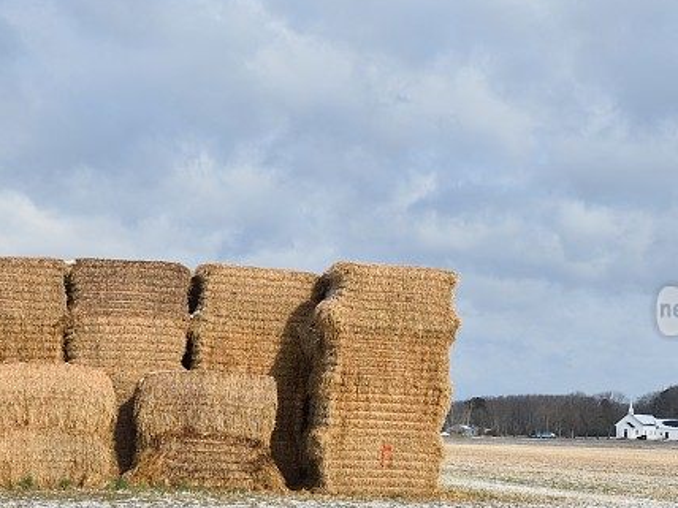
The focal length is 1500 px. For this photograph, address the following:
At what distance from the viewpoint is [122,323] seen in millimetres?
27650

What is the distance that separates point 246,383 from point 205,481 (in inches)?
75.1

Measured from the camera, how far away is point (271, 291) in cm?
2842

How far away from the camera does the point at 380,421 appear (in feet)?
90.0

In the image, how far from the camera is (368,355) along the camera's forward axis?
27.3m

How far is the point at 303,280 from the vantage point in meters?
28.6

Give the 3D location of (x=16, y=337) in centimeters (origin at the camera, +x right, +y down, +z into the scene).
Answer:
(-590, 154, 2751)

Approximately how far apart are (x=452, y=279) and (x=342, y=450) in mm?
3919

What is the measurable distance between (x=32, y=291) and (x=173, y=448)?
395 cm

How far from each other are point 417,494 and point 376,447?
121cm

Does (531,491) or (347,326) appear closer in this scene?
(347,326)

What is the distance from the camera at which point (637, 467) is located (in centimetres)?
5518

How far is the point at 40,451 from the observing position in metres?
26.3

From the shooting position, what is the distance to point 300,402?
28657 mm

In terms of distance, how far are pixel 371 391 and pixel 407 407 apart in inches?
32.9

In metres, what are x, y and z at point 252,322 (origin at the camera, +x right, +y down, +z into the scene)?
(-1.63, 1.29, 28.38)

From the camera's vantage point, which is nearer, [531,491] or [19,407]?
[19,407]

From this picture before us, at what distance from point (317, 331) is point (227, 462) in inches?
114

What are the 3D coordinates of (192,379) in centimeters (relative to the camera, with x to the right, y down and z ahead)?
(-263, 225, 2689)

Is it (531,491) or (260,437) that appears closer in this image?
(260,437)

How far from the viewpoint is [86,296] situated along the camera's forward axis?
2779 cm
